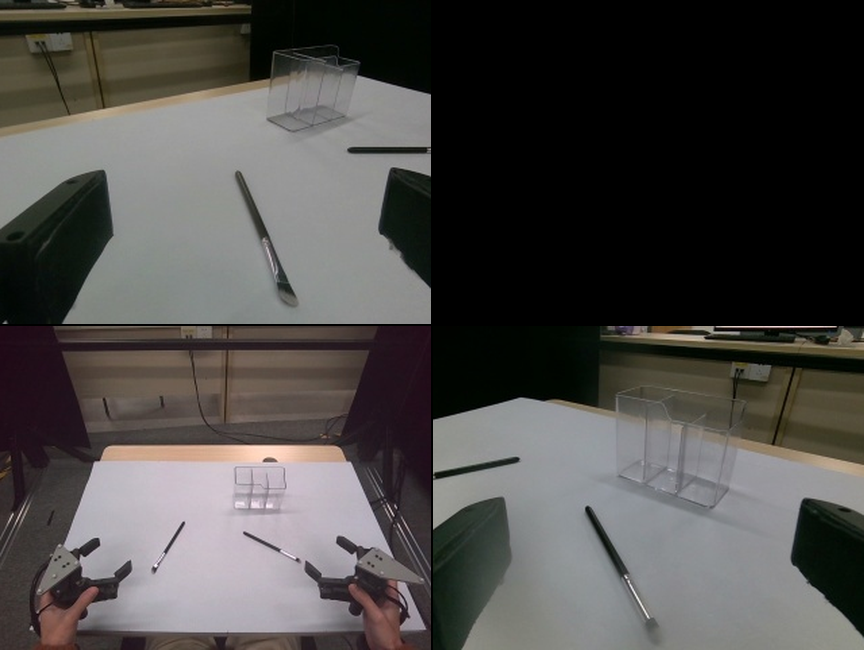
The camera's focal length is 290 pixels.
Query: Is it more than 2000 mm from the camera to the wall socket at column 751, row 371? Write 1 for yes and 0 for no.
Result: 0
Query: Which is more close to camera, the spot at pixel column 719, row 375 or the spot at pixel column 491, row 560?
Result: The nearer one is the spot at pixel column 491, row 560.
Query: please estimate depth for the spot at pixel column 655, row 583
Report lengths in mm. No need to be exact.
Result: Looks like 222 mm.
